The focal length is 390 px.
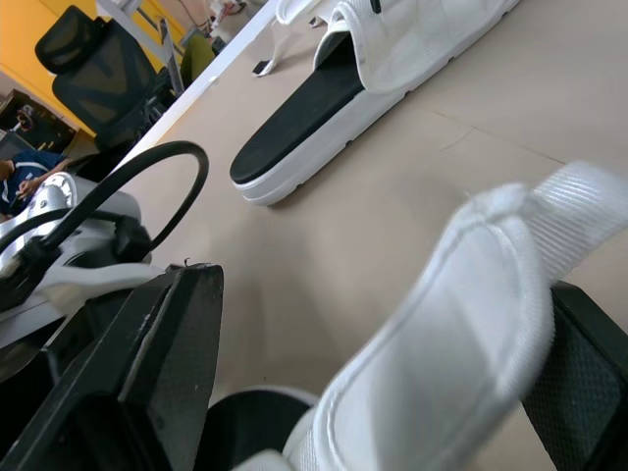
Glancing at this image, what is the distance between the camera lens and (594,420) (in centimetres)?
6.1

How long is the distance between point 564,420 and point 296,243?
0.191 metres

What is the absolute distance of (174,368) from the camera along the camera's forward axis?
0.209ft

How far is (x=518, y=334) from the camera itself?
6.8cm

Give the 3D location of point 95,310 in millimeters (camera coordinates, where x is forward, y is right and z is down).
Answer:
(170, -98, 34)

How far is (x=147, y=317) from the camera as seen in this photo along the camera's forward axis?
0.219 feet

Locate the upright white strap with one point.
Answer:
(462, 295)

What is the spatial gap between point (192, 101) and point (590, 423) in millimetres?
616

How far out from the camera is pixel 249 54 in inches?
20.68

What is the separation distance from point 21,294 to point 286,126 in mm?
190

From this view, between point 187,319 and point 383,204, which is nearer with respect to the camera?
point 187,319

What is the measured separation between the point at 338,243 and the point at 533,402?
0.525 feet

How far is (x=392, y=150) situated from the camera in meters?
0.238

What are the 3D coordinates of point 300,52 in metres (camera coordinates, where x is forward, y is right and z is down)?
(0.408, -0.013, -0.196)

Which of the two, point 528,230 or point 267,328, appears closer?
point 528,230

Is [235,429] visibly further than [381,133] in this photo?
No

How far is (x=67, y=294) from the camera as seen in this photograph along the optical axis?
158mm

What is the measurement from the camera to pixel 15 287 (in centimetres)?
13.5
